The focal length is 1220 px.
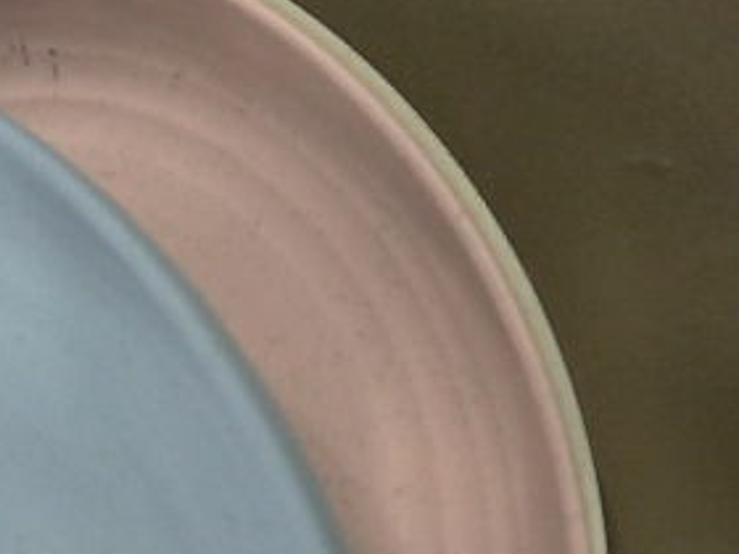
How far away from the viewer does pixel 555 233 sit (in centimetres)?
21.2

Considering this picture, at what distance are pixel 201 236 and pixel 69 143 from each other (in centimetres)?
3.2

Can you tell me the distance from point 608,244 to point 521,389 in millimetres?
34

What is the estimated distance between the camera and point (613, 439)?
8.42 inches

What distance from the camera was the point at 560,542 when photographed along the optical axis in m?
0.193

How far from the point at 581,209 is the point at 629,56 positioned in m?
0.027

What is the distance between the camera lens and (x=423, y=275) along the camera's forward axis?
200mm

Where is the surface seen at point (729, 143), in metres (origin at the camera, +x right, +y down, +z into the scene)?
(0.058, -0.022, 0.200)

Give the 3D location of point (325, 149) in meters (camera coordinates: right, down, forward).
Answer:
(-0.007, -0.021, 0.204)

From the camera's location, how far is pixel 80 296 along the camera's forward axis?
185mm

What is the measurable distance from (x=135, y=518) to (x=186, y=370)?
0.025 meters

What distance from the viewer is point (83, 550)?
186 mm

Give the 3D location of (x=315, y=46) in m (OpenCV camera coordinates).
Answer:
(-0.009, -0.037, 0.192)

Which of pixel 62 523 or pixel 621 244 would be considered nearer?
pixel 62 523

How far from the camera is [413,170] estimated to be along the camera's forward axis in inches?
7.47

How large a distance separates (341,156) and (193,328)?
0.043m

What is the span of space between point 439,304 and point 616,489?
0.048 m

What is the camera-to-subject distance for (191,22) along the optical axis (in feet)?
0.670

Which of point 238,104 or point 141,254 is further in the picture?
point 238,104

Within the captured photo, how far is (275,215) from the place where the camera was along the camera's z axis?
0.704 ft
